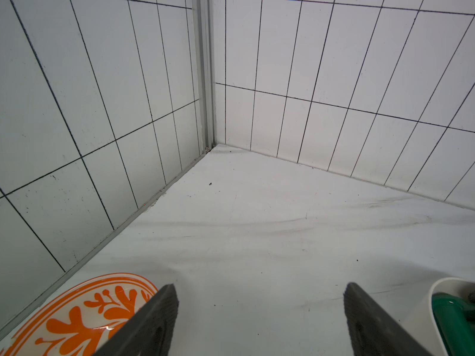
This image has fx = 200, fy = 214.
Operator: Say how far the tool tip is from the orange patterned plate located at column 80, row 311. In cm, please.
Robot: 18.1
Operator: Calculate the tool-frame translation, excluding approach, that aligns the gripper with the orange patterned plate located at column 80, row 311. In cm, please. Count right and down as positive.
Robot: (-15.0, 9.0)
